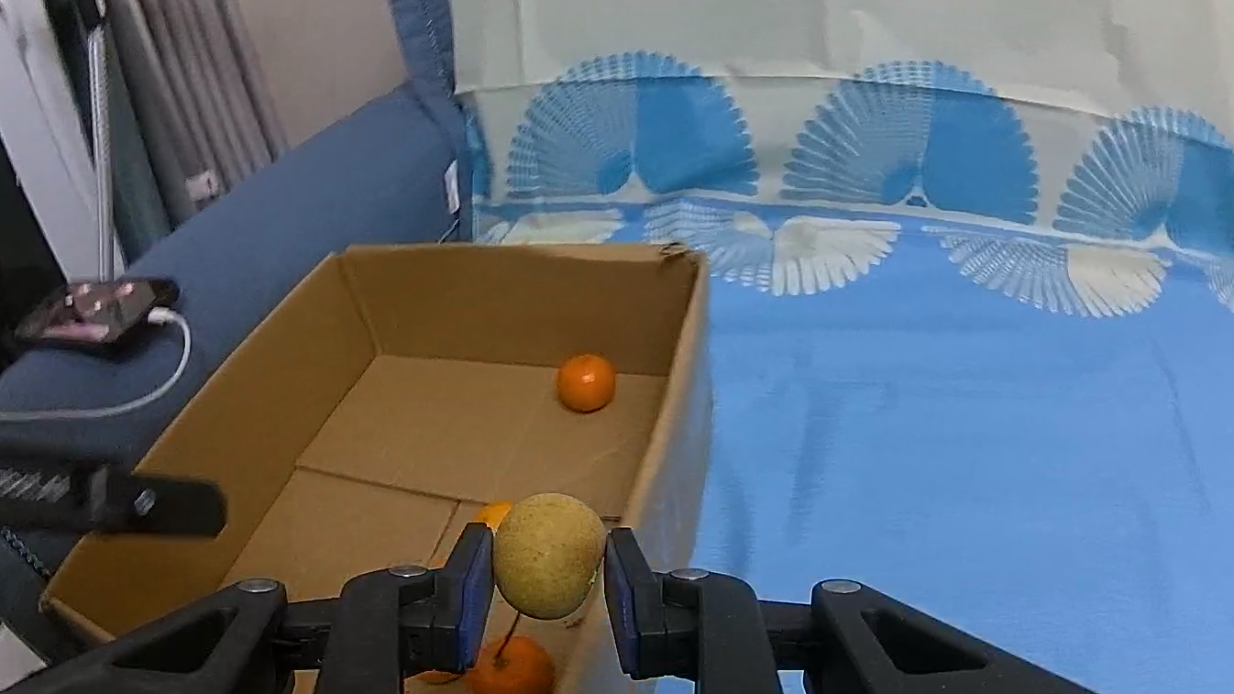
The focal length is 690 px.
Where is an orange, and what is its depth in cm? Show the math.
Location: (584, 381)
Edge pixels: (556, 383), (615, 383)
Apparent size = 615 − 556 = 59 px
True size ≈ 3.9 cm
Distance = focal length × true size / apparent size = 690 × 3.9 / 59 = 45.6 cm
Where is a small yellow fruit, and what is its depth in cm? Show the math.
Location: (548, 543)
Edge pixels: (522, 612), (569, 496)
Apparent size = √((569 − 522)² + (612 − 496)²) = 125 px
True size ≈ 2.5 cm
Distance = focal length × true size / apparent size = 690 × 2.5 / 125 = 13.8 cm
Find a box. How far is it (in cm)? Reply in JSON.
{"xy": [391, 402], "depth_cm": 50.5}
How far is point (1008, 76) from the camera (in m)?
0.50
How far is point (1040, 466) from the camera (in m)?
0.37
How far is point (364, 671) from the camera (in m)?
0.07
